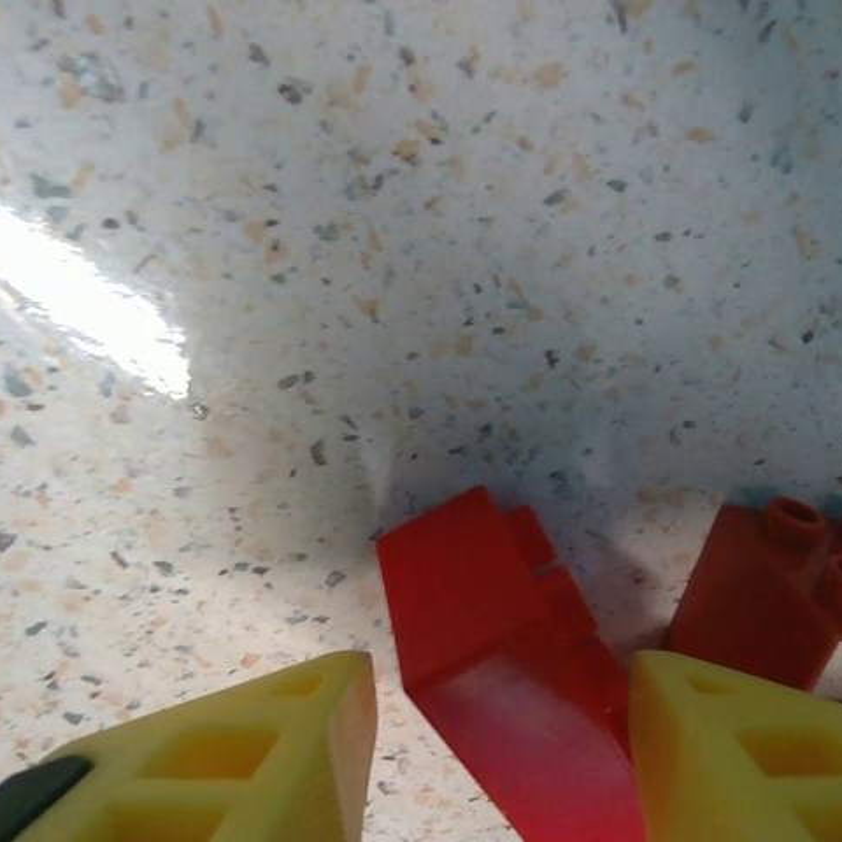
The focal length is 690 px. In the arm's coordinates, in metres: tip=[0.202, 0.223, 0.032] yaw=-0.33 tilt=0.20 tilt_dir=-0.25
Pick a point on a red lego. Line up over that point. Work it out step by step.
Red lego: pixel (474, 606)
Where the gripper would land: (500, 683)
Error right in the image ≈ -0.003 m
Error up in the image ≈ 0.015 m
Image right, in the arm's axes = (cos(yaw), sin(yaw)) = (cos(-0.33), sin(-0.33)) = (0.946, -0.324)
Image up, in the arm's axes = (-sin(yaw), cos(yaw)) = (0.324, 0.946)
Move = error right × image right + error up × image up = -0.003 × (0.946, -0.324) + 0.015 × (0.324, 0.946) = (0.002, 0.015) m
Target = tip + move = (0.202, 0.223) + (0.002, 0.015) = (0.204, 0.238) m
Distance to move = √(0.002² + 0.015²) = 0.015 m
Lined up to begin with (within 0.02 m)? 0.015 < 0.02, so yes
